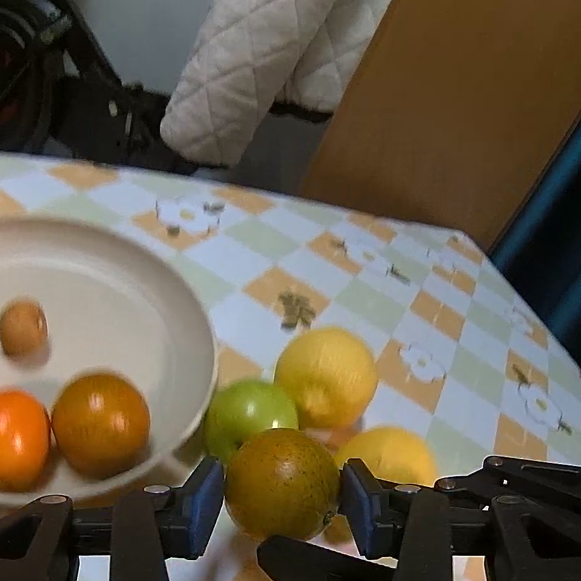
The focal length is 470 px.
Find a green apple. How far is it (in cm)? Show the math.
Location: (247, 407)
Endpoints: (205, 435), (286, 395)
Apparent size = √((286 − 205)² + (435 − 395)²) = 90 px
Real size ≈ 4.3 cm
Depth = focal length × real size ÷ apparent size = 470 × 4.3 ÷ 90 = 22.5 cm
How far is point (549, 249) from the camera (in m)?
0.610
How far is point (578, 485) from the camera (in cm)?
15.9
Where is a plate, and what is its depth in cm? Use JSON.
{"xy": [120, 310], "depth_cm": 27.0}
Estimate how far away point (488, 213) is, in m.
0.649
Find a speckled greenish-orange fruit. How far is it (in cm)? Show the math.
Location: (282, 481)
Endpoints: (281, 428), (281, 534)
Apparent size = 534 − 428 = 106 px
Real size ≈ 3.5 cm
Depth = focal length × real size ÷ apparent size = 470 × 3.5 ÷ 106 = 15.5 cm
